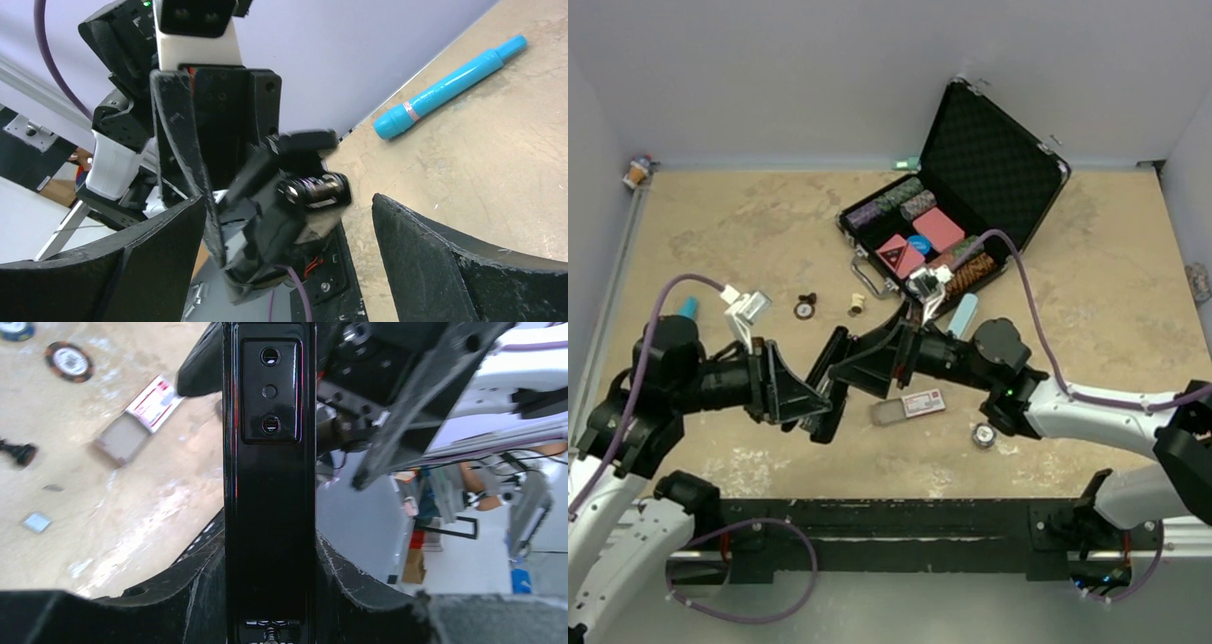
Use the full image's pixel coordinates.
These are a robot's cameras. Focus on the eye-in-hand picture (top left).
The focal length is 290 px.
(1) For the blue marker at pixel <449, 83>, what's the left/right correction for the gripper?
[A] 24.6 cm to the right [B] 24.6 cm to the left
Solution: A
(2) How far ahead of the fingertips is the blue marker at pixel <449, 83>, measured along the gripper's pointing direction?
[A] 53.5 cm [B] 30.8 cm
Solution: B
